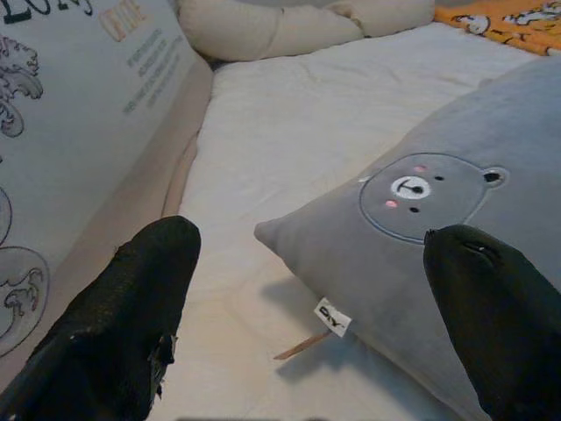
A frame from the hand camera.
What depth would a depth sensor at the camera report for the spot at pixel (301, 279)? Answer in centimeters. 26.4
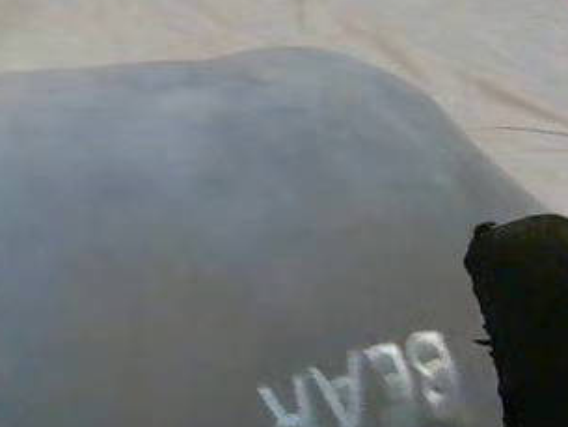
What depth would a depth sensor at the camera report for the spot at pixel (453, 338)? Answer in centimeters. 23.0
